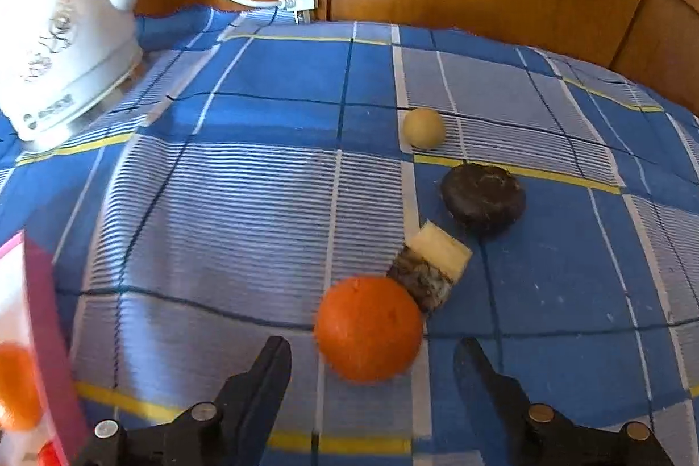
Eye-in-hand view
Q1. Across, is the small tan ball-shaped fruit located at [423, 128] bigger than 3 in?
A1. No

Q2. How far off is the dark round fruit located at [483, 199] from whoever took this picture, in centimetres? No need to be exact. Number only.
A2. 17

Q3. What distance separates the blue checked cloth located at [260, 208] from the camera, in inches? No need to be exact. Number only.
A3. 7

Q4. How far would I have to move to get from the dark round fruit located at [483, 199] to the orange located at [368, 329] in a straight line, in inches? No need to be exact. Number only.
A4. 4

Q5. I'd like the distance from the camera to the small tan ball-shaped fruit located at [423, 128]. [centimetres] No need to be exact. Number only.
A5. 20

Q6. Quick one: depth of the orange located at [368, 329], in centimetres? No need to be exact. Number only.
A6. 11

